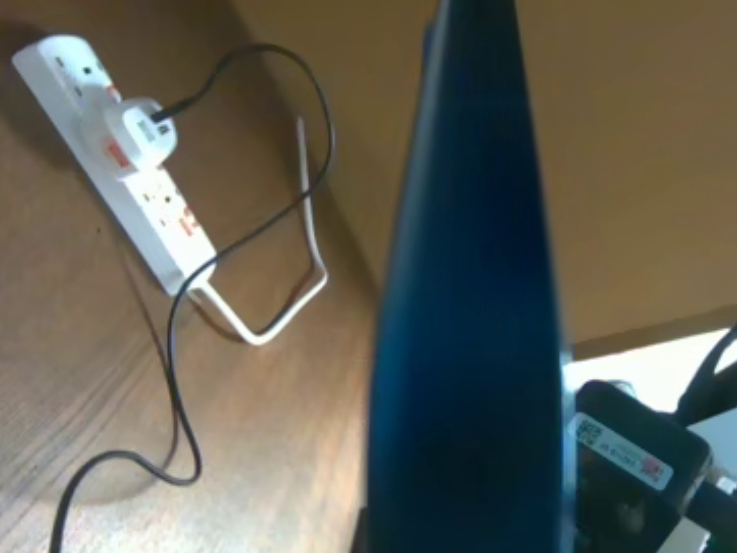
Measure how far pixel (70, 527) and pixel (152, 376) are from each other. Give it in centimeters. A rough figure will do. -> 13
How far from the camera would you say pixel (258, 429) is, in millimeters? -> 635
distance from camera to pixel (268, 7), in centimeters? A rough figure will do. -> 88
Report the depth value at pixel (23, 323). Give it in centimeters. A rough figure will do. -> 45
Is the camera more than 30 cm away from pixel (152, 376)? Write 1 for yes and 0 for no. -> 1
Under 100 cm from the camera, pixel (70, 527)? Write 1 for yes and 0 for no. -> 1
